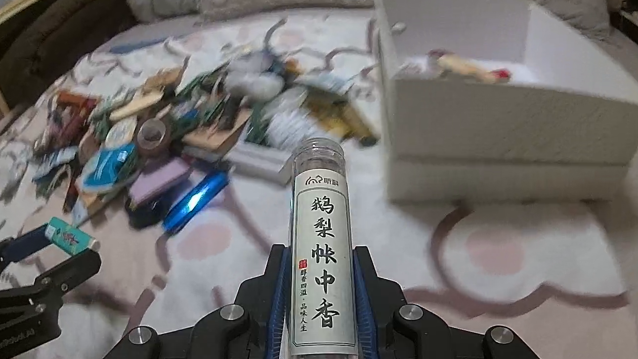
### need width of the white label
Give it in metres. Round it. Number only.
0.02

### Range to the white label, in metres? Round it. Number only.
0.09

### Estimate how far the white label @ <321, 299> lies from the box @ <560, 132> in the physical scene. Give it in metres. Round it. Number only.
0.21

